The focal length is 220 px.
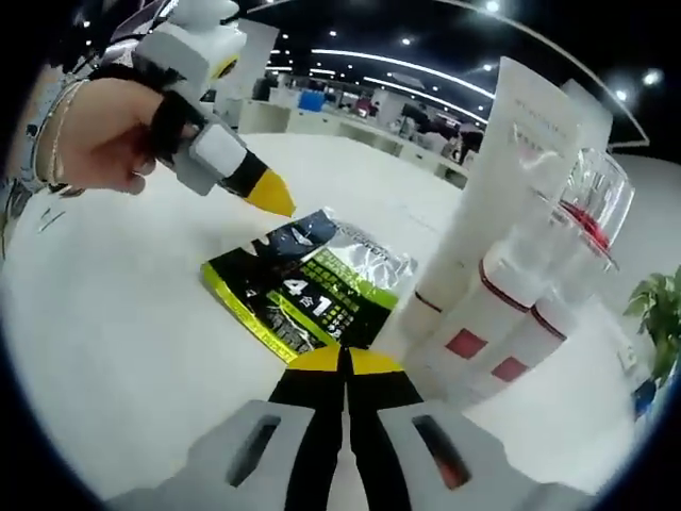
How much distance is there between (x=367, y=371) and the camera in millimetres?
88

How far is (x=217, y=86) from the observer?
9.203 ft

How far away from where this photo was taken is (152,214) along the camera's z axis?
181 mm

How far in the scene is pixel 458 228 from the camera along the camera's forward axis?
105mm

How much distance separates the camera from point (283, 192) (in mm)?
150

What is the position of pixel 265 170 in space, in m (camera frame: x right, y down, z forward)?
(-0.050, -0.051, 0.132)

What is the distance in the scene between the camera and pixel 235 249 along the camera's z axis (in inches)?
6.48

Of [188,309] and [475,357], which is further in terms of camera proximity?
[188,309]

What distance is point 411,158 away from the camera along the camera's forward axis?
202.6cm

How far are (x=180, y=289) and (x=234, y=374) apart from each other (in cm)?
7.8

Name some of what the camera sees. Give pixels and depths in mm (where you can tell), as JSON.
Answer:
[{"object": "white tube", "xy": [490, 202], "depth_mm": 88}, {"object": "red collar", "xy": [592, 226]}, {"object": "sachet", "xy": [309, 285], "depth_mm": 164}]

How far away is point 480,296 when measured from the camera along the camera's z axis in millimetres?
76

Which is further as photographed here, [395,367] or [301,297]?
[301,297]

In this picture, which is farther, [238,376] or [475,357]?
[238,376]

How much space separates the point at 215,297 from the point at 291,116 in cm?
298.2

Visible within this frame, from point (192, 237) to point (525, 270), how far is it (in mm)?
242

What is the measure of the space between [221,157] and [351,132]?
8.976ft

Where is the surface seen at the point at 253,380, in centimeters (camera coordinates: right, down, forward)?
(-5.2, 7.4, 10.6)
